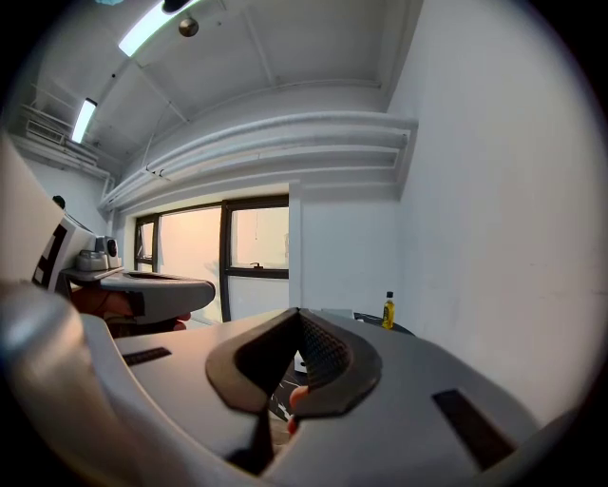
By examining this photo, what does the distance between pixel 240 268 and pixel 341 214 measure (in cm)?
135.0

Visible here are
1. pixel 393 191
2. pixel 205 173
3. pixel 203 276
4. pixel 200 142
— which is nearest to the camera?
pixel 200 142

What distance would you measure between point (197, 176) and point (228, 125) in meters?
0.799

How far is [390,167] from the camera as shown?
122.2 cm

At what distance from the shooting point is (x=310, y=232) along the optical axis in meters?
1.321

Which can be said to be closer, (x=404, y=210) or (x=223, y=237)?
(x=404, y=210)

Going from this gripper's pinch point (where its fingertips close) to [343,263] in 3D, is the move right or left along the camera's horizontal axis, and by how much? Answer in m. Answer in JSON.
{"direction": "right", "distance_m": 0.382}

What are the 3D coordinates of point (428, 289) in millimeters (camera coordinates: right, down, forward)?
(872, 345, 759)

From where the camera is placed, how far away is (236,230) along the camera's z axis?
178.1 centimetres

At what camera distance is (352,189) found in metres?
1.277

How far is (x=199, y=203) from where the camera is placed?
1771 mm

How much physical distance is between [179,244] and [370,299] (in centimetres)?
282.5

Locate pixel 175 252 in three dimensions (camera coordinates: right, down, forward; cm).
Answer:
(-216.3, 22.4, 196.4)

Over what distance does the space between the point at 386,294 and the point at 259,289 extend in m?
1.386

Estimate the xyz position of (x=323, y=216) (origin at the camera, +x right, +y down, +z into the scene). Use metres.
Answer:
(0.201, -0.215, 1.309)

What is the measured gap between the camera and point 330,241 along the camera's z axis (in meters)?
1.284

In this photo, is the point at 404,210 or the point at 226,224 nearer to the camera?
the point at 404,210

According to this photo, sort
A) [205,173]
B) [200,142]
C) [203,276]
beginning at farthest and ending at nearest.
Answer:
[203,276] → [205,173] → [200,142]

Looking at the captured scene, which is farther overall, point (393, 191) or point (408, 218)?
point (393, 191)

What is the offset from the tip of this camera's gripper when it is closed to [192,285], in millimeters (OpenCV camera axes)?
(-97, -9, 6)

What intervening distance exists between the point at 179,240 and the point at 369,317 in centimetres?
278.9

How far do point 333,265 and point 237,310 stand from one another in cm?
140.5

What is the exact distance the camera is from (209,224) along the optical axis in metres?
1.855

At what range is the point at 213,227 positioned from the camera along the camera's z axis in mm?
1840

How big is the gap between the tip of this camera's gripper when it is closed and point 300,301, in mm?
1270

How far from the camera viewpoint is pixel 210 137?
2.987ft

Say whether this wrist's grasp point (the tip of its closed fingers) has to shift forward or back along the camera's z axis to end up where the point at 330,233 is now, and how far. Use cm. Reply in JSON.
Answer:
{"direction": "forward", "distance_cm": 118.2}
